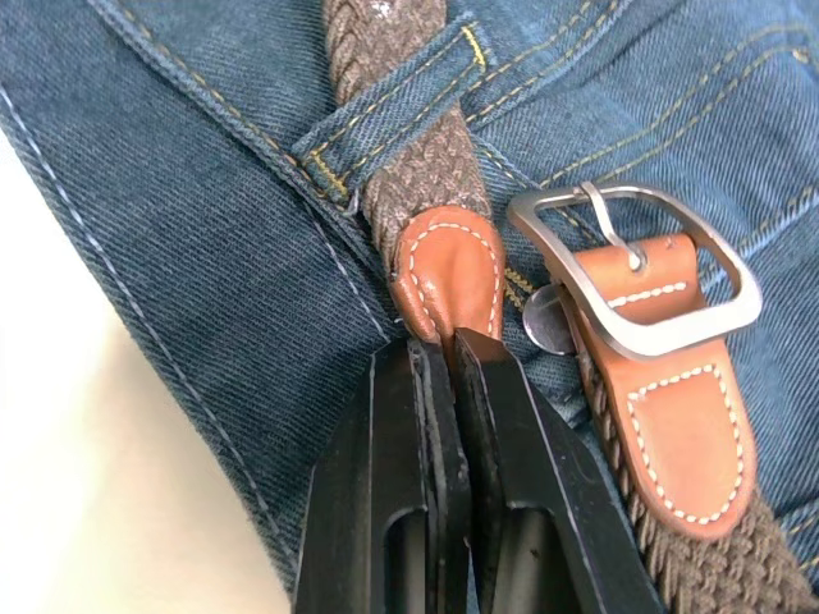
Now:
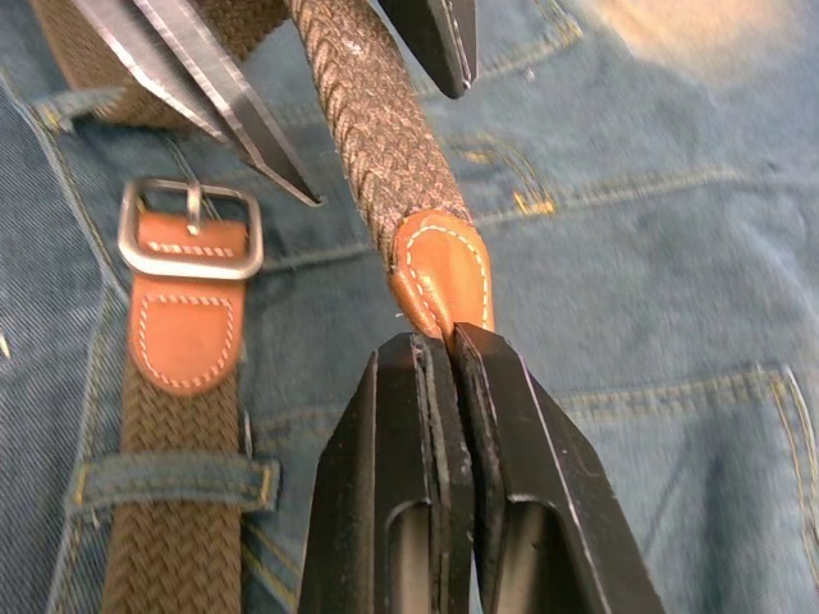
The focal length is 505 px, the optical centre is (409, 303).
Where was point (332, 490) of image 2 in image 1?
on the gripper
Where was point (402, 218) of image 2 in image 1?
moved
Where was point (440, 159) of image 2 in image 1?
moved
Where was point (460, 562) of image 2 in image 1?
on the gripper
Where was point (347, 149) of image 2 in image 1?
moved
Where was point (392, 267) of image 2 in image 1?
moved
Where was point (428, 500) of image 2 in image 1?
on the gripper
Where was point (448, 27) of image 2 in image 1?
out of view
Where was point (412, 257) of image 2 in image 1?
moved
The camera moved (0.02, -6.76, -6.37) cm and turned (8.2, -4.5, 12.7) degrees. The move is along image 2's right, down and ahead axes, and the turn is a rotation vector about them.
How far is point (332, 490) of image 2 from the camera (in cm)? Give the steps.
In image 1: it moves with the camera, so can't triangulate
Depth ≈ 6.2 cm
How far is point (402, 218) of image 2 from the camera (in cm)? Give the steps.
In image 1: it moved, so can't triangulate
Depth ≈ 9.8 cm
